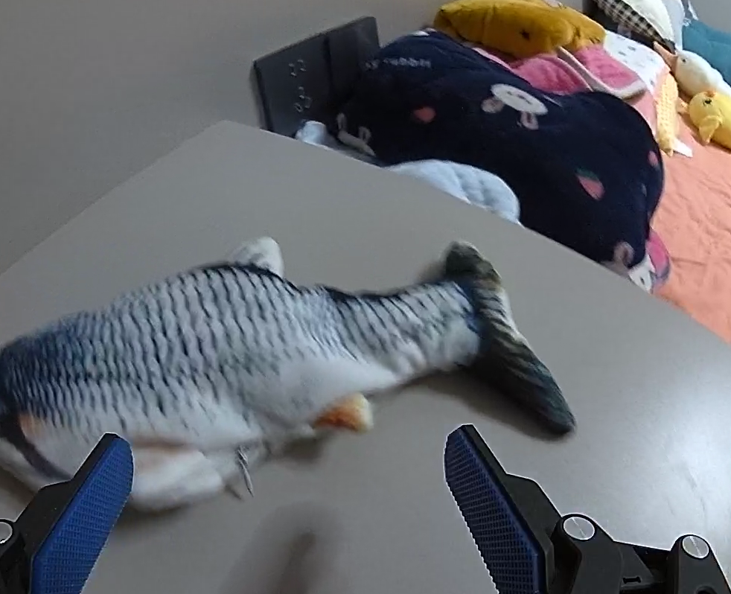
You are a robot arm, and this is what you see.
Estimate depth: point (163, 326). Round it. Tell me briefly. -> Somewhere near 0.14 m.
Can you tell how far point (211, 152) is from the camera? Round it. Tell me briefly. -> 0.32 m, roughly.
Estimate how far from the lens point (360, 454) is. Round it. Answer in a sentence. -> I'd estimate 0.17 m.
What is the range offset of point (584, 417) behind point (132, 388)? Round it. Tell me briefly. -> Close to 0.04 m.
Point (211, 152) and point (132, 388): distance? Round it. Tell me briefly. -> Best guess: 0.24 m.
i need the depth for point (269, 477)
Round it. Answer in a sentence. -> Its depth is about 0.16 m.
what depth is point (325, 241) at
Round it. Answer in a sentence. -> Point (325, 241) sits about 0.24 m away.
